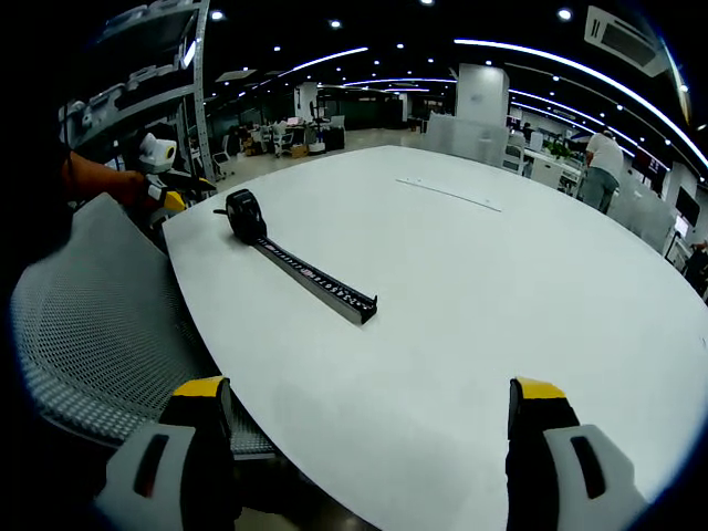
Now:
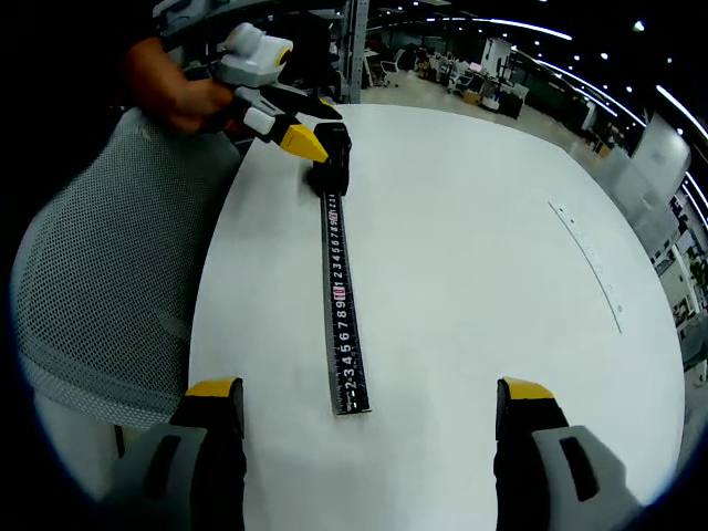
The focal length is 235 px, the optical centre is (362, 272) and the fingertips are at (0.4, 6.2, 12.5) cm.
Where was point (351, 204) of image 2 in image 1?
[278, 239]
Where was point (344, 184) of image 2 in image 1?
[264, 230]
